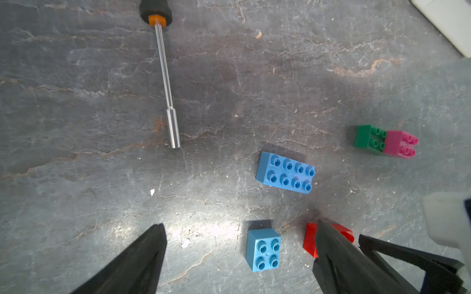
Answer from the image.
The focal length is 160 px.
Q1. Scanning the picture right to left like Arabic text, which would you reach first, the short blue brick @ (x=263, y=249) or the short pink brick @ (x=400, y=144)?
A1. The short pink brick

Q2. Approaching the long blue brick @ (x=285, y=173) to sweep it over to the short pink brick @ (x=400, y=144): come at it from the right or left, in camera terms?
A2. Left

Q3. To centre the red brick @ (x=309, y=238) in the photo, should the red brick @ (x=309, y=238) be slid left or right, as seen from the camera?
A3. Left

Q4. A guess about which side of the short blue brick @ (x=263, y=249) the long green brick @ (x=369, y=139) is on turned out correct. Which side was guessed, right or left?
A4. Right

Q5. For the slowest grab of the red brick @ (x=309, y=238), should the gripper parked at the left or right edge of the picture be used?
A5. Left

Q6. Once the photo is flipped top to bottom, which side of the frame holds the long green brick @ (x=369, y=139), left or right?
A6. Right

